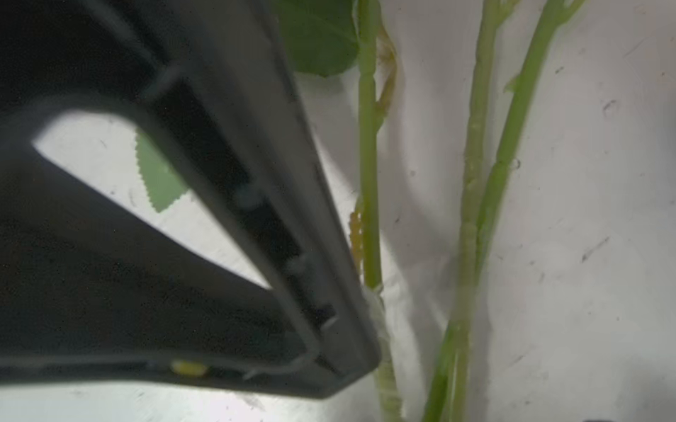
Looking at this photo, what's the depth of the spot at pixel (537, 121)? 5.2 inches
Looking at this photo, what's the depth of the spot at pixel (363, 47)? 5.5 inches
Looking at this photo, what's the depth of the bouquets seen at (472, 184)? 5.2 inches
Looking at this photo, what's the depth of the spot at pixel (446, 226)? 5.2 inches
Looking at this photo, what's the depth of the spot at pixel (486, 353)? 4.9 inches
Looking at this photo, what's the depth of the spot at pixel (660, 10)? 5.1 inches
